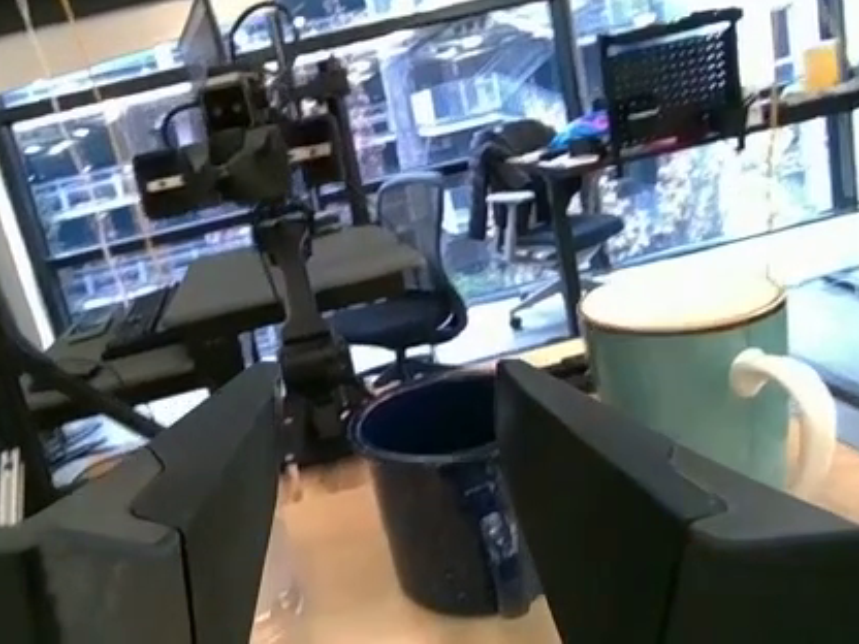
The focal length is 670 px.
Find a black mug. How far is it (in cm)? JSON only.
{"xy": [424, 430], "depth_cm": 38.2}
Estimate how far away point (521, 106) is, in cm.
379.3
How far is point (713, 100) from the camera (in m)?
2.408
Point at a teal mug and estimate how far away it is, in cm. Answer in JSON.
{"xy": [694, 368], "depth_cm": 30.1}
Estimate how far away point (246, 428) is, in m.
0.079
